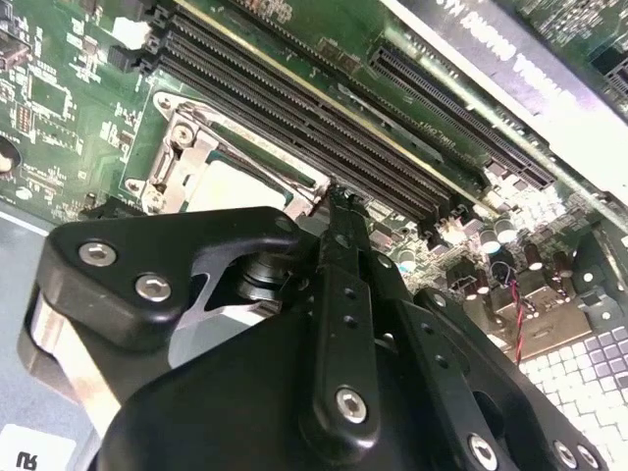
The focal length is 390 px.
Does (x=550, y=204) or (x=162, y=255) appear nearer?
(x=162, y=255)

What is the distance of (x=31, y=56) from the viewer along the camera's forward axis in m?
0.156

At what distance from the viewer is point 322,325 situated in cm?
7.7

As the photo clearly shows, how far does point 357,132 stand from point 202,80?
6.4 cm

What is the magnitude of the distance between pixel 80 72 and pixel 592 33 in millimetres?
187

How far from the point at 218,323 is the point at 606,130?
0.228 m

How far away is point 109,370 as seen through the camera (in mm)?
64

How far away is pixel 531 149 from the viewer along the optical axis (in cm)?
7.9

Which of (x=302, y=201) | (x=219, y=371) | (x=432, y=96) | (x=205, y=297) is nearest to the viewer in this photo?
(x=219, y=371)

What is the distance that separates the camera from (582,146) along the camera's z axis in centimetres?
7.8

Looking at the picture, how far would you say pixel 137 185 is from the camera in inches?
7.79

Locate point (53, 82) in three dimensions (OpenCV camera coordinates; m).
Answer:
(-0.110, -0.064, 0.163)

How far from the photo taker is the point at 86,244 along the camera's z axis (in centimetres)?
7.1

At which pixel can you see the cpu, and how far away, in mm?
(231, 187), 180 mm

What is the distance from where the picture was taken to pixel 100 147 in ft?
0.603

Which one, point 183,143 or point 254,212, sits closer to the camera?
point 254,212

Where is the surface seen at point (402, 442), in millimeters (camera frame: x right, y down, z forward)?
(16, 36, 67)

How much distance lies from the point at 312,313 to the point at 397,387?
0.023 m
